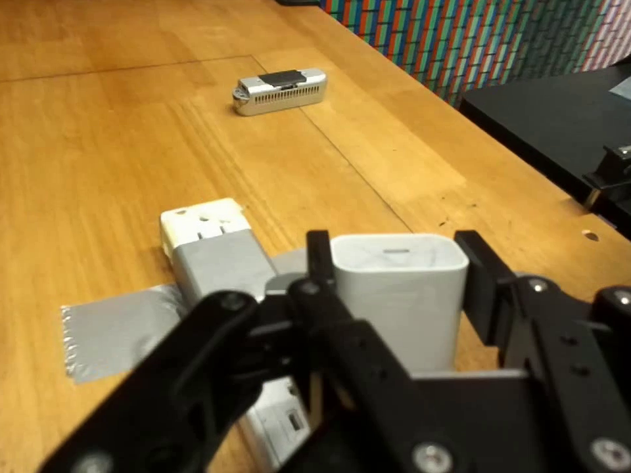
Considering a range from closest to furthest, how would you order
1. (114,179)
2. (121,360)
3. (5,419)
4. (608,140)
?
1. (5,419)
2. (121,360)
3. (114,179)
4. (608,140)

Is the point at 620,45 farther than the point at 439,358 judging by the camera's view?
Yes

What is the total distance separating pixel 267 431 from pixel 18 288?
0.523 feet

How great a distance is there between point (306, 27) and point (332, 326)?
557mm

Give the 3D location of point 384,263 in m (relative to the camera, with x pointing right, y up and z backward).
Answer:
(0.022, -0.008, -0.151)

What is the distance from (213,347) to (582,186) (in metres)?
0.367

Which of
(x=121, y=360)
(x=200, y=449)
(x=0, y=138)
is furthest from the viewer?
(x=0, y=138)

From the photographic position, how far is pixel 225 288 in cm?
23.3

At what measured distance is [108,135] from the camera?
1.213ft

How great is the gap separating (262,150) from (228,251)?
0.476 feet

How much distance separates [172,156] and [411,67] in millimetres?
855

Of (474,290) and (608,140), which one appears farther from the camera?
(608,140)

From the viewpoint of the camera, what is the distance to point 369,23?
966mm

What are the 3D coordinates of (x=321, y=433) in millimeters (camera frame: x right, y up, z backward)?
(1, -33, -81)

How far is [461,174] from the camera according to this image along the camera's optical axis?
0.380 m

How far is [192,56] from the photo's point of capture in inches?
19.36

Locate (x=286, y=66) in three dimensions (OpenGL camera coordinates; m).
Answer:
(-0.030, 0.175, -0.497)

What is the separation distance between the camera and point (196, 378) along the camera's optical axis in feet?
0.301

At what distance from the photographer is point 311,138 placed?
398 millimetres

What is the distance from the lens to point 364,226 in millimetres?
321

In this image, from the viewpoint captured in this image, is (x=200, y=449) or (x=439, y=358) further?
(x=439, y=358)

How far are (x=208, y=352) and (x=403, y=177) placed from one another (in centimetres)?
29.3

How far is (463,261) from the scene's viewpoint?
0.152 metres
